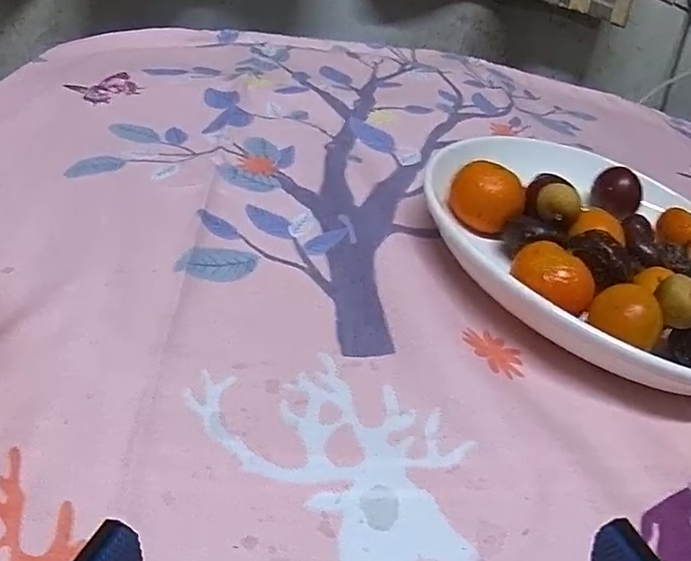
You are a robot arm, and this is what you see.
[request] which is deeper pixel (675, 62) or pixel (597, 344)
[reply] pixel (675, 62)
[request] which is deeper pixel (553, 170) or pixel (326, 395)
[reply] pixel (553, 170)
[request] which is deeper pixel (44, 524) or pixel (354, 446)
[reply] pixel (354, 446)
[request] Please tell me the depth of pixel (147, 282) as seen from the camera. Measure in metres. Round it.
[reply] 0.25
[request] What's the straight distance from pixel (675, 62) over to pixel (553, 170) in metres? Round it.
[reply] 0.96
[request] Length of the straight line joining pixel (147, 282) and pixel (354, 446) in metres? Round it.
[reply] 0.13
